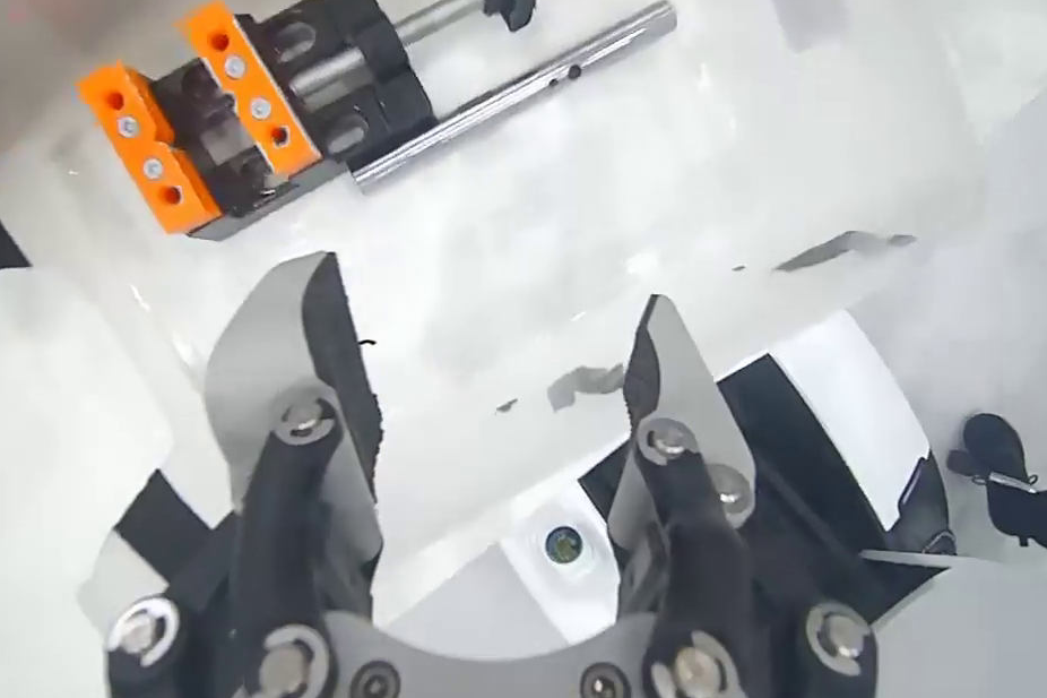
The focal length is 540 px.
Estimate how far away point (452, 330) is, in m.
0.245
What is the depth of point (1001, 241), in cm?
109.2
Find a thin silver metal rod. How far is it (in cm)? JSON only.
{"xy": [516, 96], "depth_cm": 22.5}
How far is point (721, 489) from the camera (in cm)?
8.2
